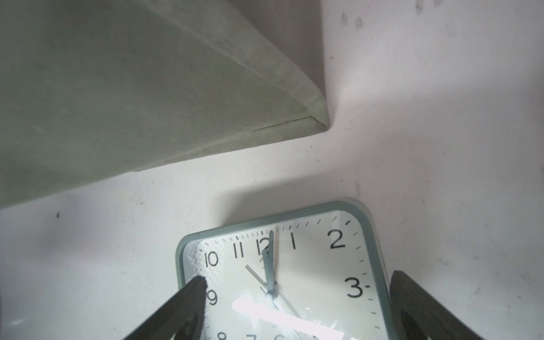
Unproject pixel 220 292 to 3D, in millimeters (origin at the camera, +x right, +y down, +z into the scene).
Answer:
(-53, 92, 161)

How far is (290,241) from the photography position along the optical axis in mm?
144

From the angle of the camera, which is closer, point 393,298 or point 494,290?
point 393,298

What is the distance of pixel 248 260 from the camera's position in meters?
0.15

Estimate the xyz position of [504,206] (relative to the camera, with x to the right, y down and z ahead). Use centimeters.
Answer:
(13.1, 1.6, 11.2)

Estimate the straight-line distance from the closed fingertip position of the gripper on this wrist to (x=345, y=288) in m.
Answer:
0.05

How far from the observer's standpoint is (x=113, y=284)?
0.24 meters

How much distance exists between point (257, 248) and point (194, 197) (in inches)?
3.63

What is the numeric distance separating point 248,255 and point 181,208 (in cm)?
9.8

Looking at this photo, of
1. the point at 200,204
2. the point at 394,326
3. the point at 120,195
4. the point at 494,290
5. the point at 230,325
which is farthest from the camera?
the point at 120,195

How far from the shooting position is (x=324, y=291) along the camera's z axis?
13.4 cm

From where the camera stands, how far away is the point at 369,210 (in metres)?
0.14

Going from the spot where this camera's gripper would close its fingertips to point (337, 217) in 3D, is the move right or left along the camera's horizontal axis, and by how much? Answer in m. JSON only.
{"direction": "right", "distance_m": 0.033}

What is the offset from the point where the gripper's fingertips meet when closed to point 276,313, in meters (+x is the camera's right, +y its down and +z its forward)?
(-0.010, 0.047, 0.051)

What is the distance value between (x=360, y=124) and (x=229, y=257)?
5.75 inches

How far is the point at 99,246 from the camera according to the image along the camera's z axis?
254 millimetres

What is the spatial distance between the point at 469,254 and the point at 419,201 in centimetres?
3.8

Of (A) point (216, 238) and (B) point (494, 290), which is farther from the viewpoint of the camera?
(A) point (216, 238)

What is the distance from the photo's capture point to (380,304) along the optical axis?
0.11 meters

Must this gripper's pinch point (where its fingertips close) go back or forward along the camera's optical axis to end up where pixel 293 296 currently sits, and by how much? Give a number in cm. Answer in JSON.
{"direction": "forward", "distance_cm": 4.7}

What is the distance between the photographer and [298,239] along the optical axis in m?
0.14

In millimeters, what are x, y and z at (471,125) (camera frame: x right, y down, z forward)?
(121, -31, 122)

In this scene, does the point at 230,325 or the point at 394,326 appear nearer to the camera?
the point at 394,326

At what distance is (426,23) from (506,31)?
0.148ft

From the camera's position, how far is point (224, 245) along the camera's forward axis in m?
0.16

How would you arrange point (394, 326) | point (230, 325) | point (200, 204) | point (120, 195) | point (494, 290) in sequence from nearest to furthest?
point (394, 326)
point (494, 290)
point (230, 325)
point (200, 204)
point (120, 195)
